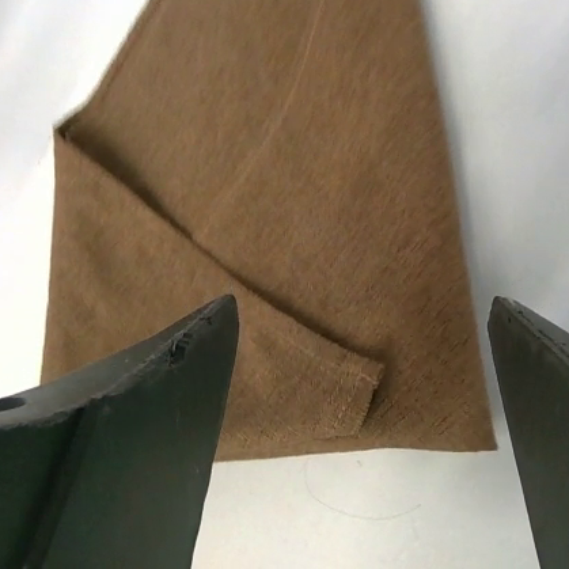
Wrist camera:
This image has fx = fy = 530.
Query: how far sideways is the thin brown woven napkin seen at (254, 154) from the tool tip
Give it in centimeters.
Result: left 5.2
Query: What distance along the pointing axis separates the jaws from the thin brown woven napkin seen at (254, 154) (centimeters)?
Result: 12.1
